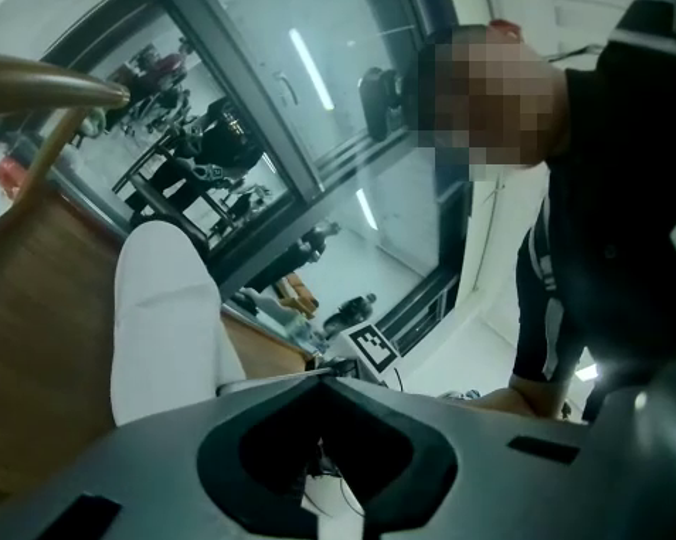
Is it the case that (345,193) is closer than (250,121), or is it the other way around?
(250,121)

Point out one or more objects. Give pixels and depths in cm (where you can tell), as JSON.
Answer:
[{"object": "glazed wall", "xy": [281, 85], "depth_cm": 52.6}, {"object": "slipper", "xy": [163, 318]}]

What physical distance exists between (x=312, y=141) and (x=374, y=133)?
28.1 cm

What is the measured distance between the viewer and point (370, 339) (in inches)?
9.32

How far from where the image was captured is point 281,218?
786 millimetres

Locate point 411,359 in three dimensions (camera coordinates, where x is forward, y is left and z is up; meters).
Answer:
(2.569, -0.957, -1.129)

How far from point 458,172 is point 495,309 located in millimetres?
2750

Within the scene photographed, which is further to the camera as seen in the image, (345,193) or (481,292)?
(481,292)

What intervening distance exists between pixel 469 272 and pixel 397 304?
0.92m

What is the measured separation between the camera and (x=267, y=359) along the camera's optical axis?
389 mm

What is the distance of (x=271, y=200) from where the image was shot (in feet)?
2.71

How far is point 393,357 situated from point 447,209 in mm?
1737

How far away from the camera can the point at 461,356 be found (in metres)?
2.90

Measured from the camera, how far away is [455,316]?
8.763 ft

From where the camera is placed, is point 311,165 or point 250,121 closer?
point 250,121

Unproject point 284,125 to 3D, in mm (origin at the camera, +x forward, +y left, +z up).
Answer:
(574, 156, 449)

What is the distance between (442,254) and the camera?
2108mm

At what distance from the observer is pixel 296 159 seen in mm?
660
